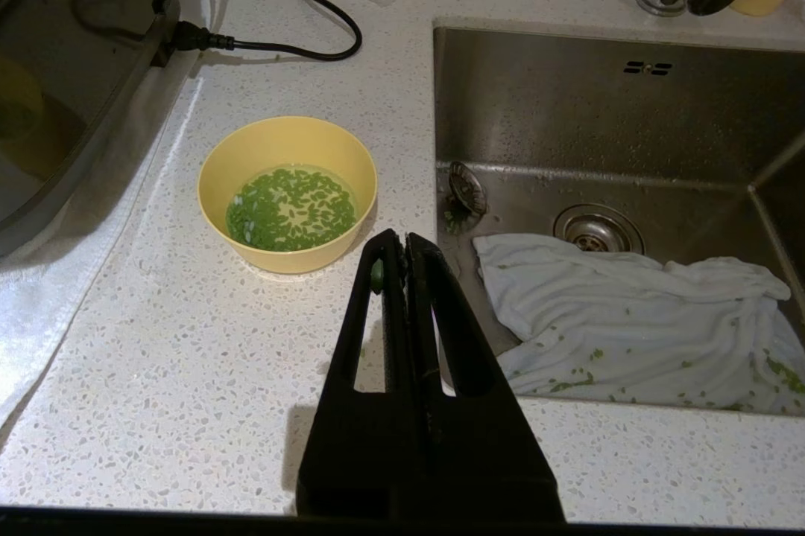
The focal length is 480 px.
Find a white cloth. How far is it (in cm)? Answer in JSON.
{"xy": [644, 332], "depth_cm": 42.5}
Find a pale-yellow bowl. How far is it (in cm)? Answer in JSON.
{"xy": [290, 140], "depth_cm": 32.3}
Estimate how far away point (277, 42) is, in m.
0.43
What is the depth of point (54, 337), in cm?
28.9
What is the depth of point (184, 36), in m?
0.39
